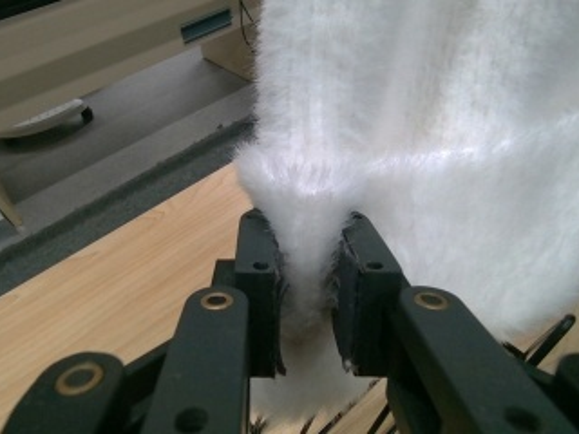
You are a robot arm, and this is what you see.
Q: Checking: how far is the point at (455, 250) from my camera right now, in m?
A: 0.14
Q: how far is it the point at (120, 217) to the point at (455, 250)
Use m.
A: 1.28
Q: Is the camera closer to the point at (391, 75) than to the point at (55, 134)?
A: Yes
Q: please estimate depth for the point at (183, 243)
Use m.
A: 0.41
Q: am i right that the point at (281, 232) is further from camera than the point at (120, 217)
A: No
